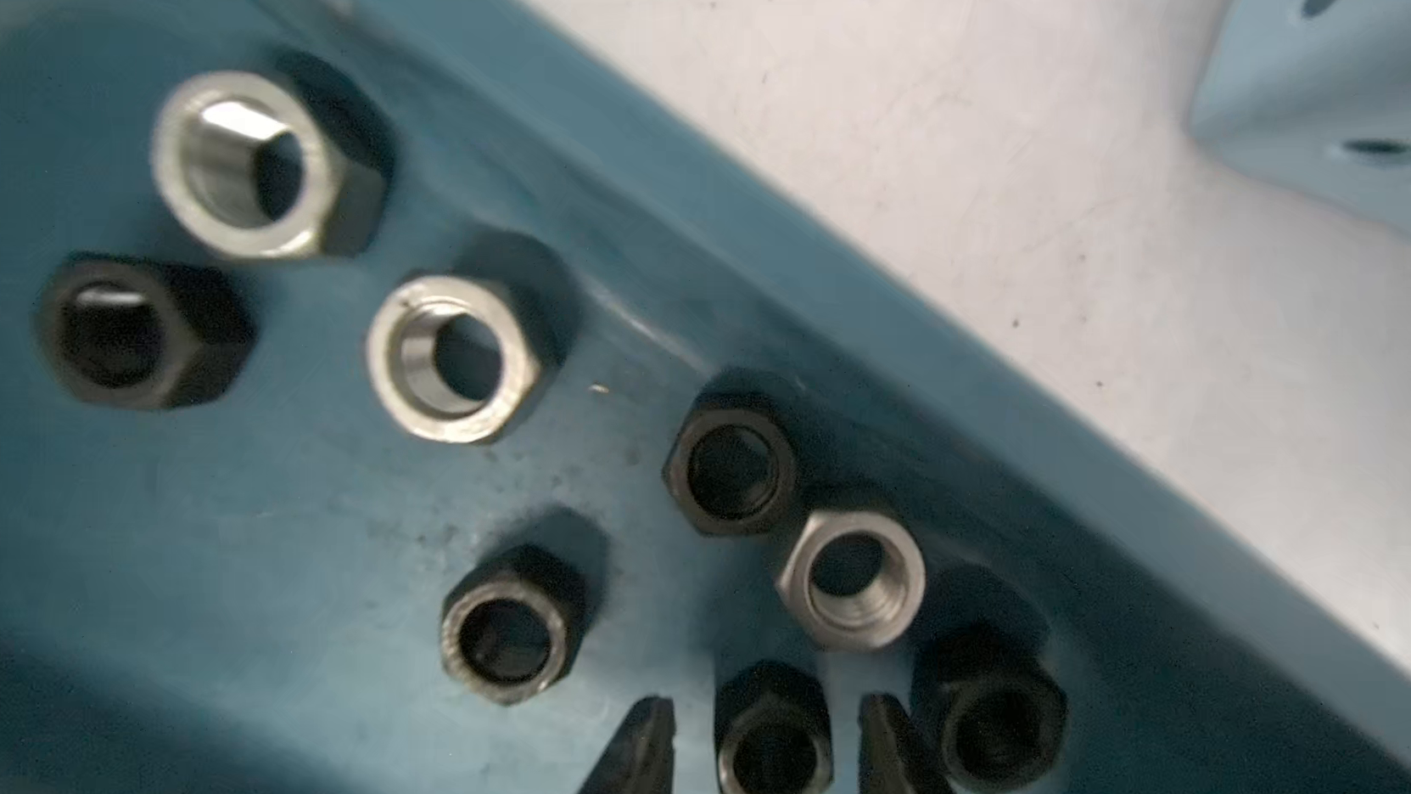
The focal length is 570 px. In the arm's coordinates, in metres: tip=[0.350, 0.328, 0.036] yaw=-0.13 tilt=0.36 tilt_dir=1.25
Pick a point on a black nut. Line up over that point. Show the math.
Black nut: at (146, 333)
Spot straight below the gripper: (769, 716)
Error right in the image: about -0.100 m
Error up in the image: about 0.060 m
Image right, in the arm's axes = (cos(yaw), sin(yaw)) = (cos(-0.13), sin(-0.13)) = (0.992, -0.130)
Image up, in the arm's axes = (-sin(yaw), cos(yaw)) = (0.130, 0.992)
Move = error right * image right + error up * image up = -0.100 * (0.992, -0.130) + 0.060 * (0.130, 0.992) = (-0.091, 0.073) m
Target = tip + move = (0.350, 0.328) + (-0.091, 0.073) = (0.259, 0.401) m
Length of the move = sqrt((-0.091)^2 + 0.073^2) = 0.117 m
Lined up to begin with (within 0.02 m)? 0.117 >= 0.02, so no
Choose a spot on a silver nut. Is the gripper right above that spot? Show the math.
Silver nut: at (428, 301)
Spot straight below the gripper: (769, 716)
Error right in the image: about -0.052 m
Error up in the image: about 0.065 m
Image right, in the arm's axes = (cos(yaw), sin(yaw)) = (cos(-0.13), sin(-0.13)) = (0.992, -0.130)
Image up, in the arm's axes = (-sin(yaw), cos(yaw)) = (0.130, 0.992)
Move = error right * image right + error up * image up = -0.052 * (0.992, -0.130) + 0.065 * (0.130, 0.992) = (-0.043, 0.071) m
Target = tip + move = (0.350, 0.328) + (-0.043, 0.071) = (0.307, 0.399) m
Length of the move = sqrt((-0.043)^2 + 0.071^2) = 0.083 m
Lined up (within 0.02 m)? 0.083 >= 0.02, so no
